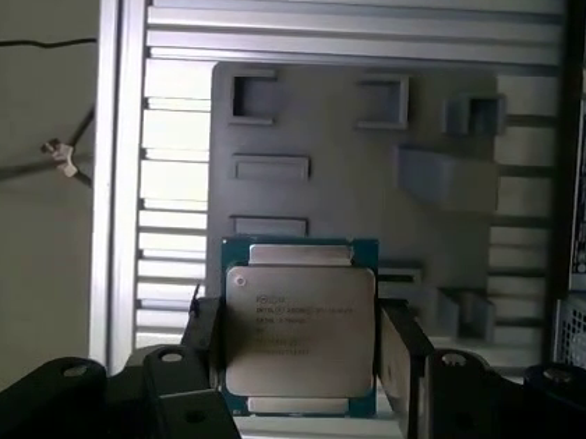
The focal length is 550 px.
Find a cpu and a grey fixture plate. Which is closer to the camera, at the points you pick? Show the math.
Cpu: at (297, 325), depth ≈ 15.7 cm
Grey fixture plate: at (353, 173), depth ≈ 42.0 cm
Depths: 15.7 < 42.0
Answer: cpu
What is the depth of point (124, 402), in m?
0.106
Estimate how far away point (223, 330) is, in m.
0.157
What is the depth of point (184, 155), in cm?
43.1
